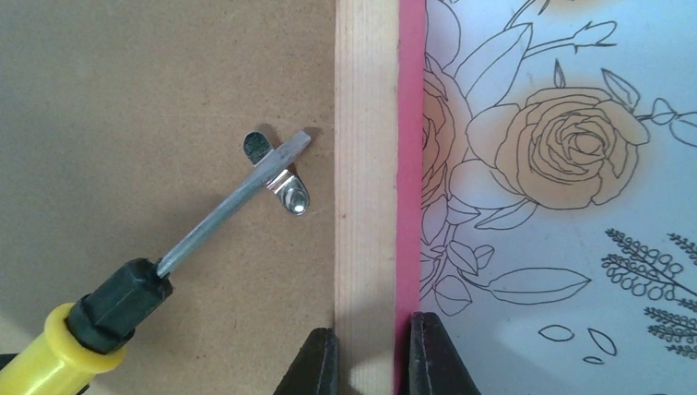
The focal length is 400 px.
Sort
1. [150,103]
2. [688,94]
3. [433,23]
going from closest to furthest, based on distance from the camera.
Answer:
[688,94]
[433,23]
[150,103]

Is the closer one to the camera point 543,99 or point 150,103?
point 543,99

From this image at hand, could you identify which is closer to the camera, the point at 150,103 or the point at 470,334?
the point at 470,334

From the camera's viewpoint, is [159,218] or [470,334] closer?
[470,334]

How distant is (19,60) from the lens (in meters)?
0.142

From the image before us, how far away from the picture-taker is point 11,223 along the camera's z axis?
0.492ft

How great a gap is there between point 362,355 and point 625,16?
87mm

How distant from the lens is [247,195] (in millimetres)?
99

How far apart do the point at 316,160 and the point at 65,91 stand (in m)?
0.098

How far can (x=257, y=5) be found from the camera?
0.101 meters

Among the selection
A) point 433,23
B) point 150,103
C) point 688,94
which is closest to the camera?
point 688,94

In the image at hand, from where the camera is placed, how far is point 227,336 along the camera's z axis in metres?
0.112

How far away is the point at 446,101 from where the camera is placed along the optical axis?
3.72 inches

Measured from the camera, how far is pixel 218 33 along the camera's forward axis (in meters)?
0.105

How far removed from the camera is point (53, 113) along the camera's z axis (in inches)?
5.35

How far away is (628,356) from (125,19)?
6.15 inches

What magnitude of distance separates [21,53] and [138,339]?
0.361 ft

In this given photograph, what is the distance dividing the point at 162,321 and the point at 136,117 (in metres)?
0.063

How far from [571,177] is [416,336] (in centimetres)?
4.7

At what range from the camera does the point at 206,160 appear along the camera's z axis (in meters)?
0.110

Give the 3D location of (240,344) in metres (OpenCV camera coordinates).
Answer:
(-0.031, 0.042, 0.111)

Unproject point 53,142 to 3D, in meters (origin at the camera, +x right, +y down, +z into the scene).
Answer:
(-0.103, -0.019, 0.137)

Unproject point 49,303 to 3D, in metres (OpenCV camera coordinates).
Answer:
(-0.111, 0.039, 0.144)
